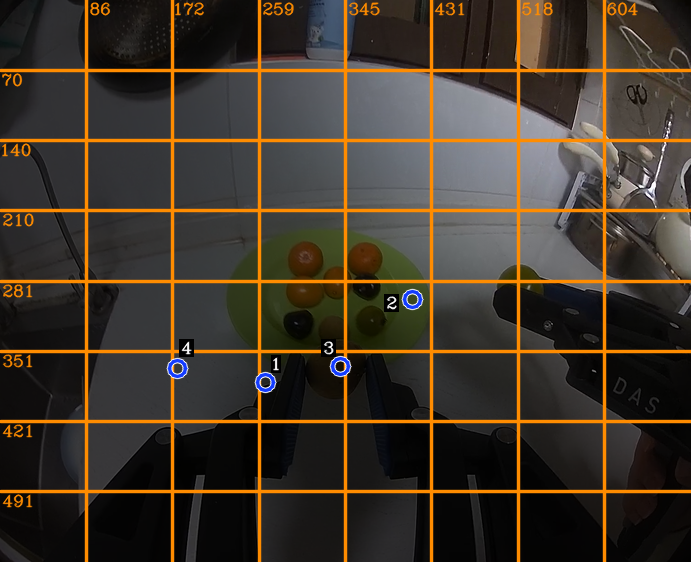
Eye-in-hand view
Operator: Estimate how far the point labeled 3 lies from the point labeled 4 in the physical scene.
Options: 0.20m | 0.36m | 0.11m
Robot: 0.20m
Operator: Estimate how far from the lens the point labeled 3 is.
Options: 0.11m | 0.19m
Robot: 0.11m
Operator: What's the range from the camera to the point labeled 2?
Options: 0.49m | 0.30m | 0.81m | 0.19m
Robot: 0.30m
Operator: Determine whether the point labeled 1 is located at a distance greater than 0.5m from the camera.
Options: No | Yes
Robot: No
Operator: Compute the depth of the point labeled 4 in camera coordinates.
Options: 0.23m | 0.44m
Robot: 0.23m
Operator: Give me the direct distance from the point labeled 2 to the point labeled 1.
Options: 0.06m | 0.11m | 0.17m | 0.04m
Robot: 0.17m
